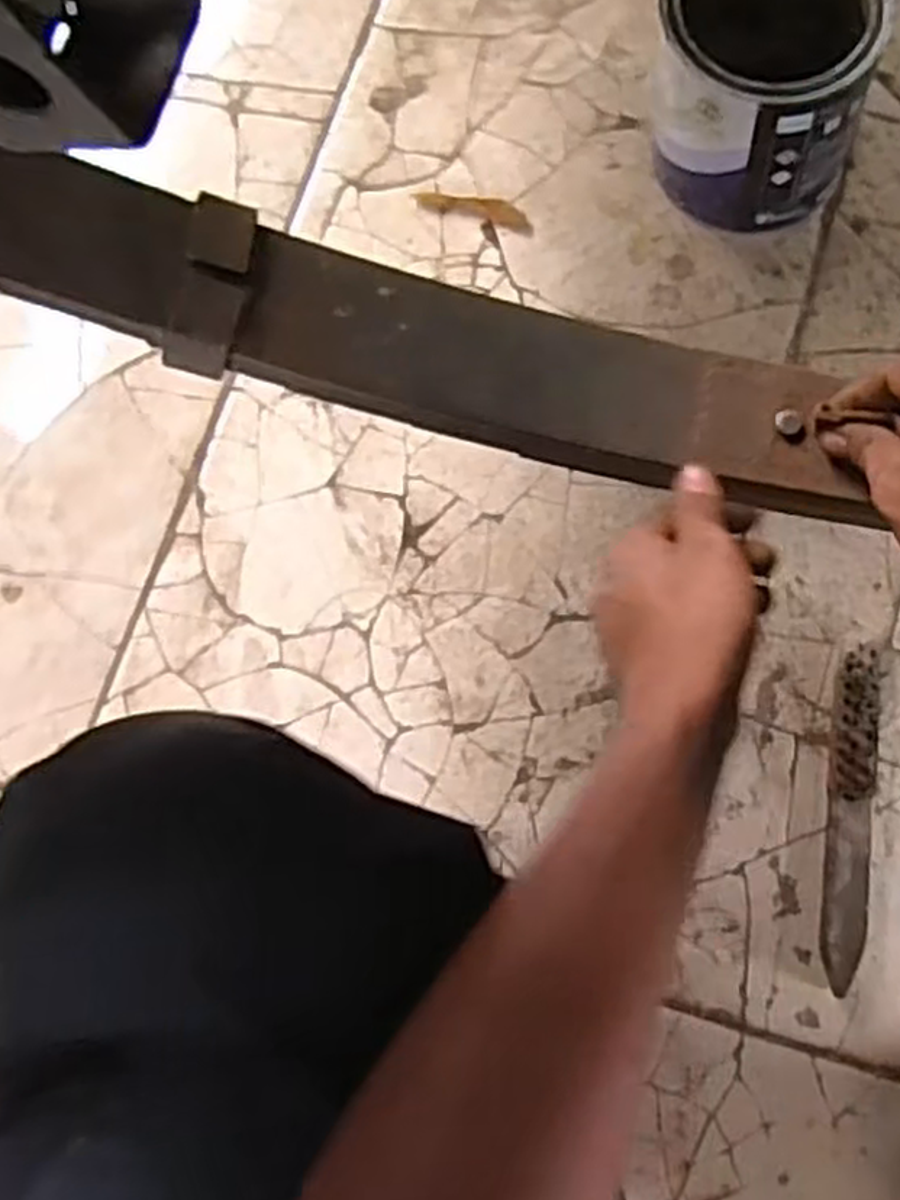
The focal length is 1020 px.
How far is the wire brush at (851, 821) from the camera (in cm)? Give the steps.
Opposite edges: (860, 646), (838, 998)
Physical size parallel to the image plane ≈ 23.7 cm
Apparent size = √((860 - 838)² + (998 - 646)²) = 353 px
Distance from the camera = focal length · physical size / apparent size = 1020 · 23.7 / 353 = 68.5 cm
